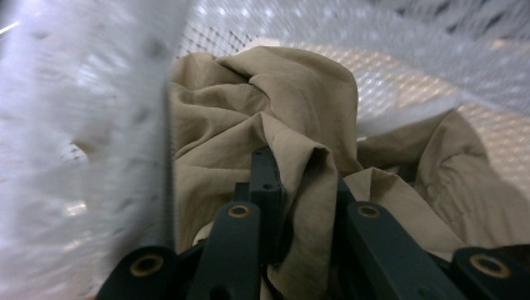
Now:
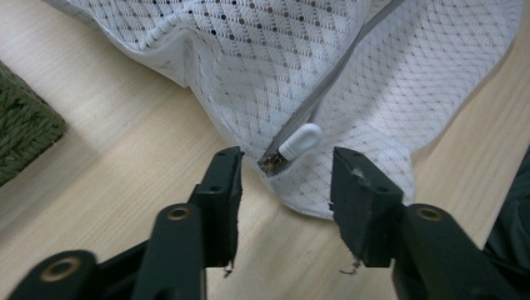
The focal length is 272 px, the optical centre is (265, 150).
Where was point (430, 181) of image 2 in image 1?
out of view
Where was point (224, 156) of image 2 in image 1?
on the gripper
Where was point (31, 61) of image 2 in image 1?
out of view
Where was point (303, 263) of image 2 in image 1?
out of view
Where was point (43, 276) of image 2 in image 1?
on the gripper
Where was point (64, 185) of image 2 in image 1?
out of view
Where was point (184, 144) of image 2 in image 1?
out of view
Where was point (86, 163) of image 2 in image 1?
out of view
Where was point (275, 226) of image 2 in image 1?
out of view
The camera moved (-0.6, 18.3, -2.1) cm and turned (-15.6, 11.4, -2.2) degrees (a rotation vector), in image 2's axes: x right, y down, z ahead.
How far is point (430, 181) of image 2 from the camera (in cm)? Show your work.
Same point in image 1: out of view, so can't triangulate
Depth by eye ≈ 13.3 cm
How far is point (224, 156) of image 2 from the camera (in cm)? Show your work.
Same point in image 1: it moves with the camera, so can't triangulate
Depth by eye ≈ 9.2 cm
